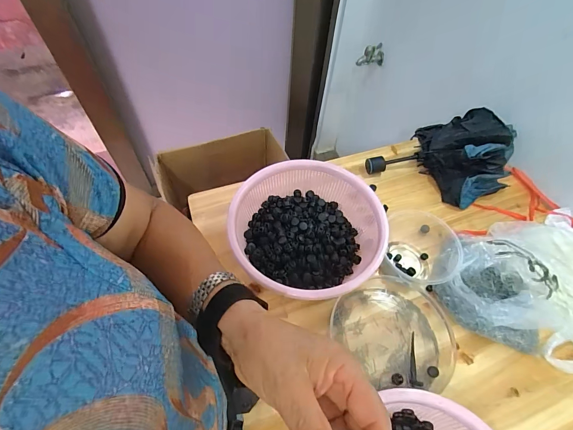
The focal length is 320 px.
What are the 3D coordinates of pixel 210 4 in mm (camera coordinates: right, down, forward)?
(-179, -493, 751)

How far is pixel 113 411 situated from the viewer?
182 mm

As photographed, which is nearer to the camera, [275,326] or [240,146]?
[275,326]

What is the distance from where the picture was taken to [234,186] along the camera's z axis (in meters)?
0.722

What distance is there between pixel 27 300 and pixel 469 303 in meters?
0.615

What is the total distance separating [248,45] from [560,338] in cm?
96.4

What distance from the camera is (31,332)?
15.5cm

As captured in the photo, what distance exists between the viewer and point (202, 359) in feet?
1.105

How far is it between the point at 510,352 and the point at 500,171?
0.394 m

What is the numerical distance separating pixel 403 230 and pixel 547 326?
0.285m

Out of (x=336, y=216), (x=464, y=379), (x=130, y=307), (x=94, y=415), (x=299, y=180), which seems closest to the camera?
(x=94, y=415)

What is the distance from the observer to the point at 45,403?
15.4 centimetres

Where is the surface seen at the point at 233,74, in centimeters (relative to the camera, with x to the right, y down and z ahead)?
(-17.1, -45.6, 104.1)

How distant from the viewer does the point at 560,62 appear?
990 mm

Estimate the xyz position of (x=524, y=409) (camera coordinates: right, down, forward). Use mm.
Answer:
(379, 309, 507)

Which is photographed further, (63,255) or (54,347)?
(63,255)

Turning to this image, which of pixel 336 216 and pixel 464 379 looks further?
pixel 336 216

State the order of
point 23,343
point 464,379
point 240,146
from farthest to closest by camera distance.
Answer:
1. point 240,146
2. point 464,379
3. point 23,343

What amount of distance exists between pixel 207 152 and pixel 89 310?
1201 millimetres

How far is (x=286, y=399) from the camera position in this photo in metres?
0.197

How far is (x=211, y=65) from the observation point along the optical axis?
1.007 meters

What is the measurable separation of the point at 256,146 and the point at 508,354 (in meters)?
1.058

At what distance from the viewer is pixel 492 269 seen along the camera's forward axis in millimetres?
619
